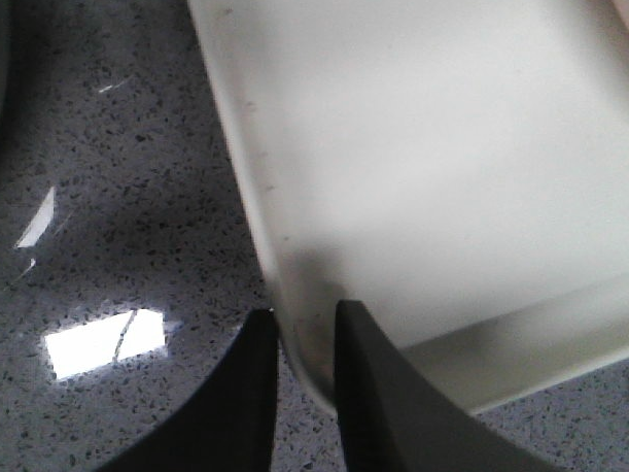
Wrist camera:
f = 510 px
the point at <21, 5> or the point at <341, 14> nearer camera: the point at <341, 14>
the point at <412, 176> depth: 13.1cm
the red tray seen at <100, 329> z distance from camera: not in view
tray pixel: <419, 141>
